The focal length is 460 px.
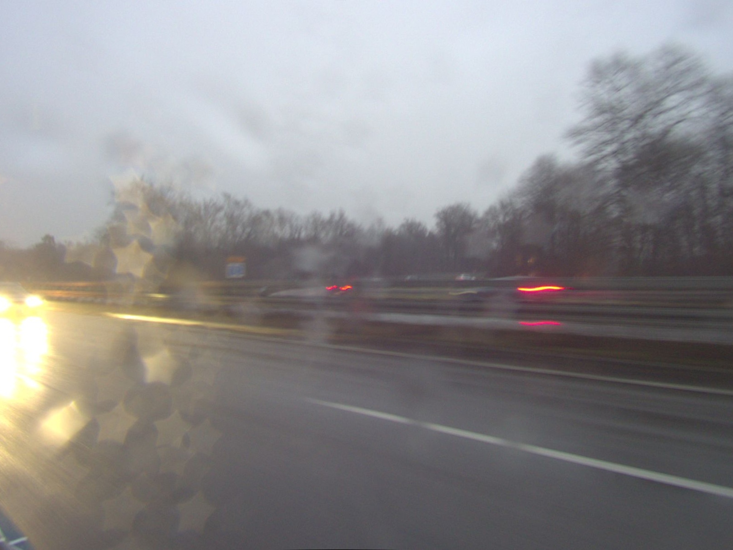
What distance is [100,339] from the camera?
1152 centimetres

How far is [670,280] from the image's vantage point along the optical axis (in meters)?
8.10

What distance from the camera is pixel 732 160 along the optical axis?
36.1m

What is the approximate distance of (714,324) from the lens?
7545mm

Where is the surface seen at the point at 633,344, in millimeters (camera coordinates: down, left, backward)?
(1161, -4572, -8097)

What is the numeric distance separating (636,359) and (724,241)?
125ft

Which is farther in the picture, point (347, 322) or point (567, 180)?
point (567, 180)

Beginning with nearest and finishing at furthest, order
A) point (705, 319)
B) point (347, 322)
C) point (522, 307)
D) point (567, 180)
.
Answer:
point (705, 319) → point (522, 307) → point (347, 322) → point (567, 180)

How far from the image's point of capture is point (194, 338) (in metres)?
11.5

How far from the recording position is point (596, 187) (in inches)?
1595

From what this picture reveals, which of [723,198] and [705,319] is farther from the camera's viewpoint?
[723,198]

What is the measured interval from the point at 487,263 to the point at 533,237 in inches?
45.5

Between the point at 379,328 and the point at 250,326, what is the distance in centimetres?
427

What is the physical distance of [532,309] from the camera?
928 centimetres

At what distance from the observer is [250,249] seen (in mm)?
40890

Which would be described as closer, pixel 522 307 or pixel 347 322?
pixel 522 307

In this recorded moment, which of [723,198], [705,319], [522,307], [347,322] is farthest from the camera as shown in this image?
[723,198]

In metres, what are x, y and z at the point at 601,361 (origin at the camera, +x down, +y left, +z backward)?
(1.39, -3.87, -7.76)

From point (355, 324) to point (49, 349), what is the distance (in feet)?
23.4

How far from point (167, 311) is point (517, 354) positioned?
14.2 meters

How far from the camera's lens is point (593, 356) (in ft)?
26.2

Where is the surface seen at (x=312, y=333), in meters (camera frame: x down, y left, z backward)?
(1.46, 1.40, -11.70)

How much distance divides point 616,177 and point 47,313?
42.7 m
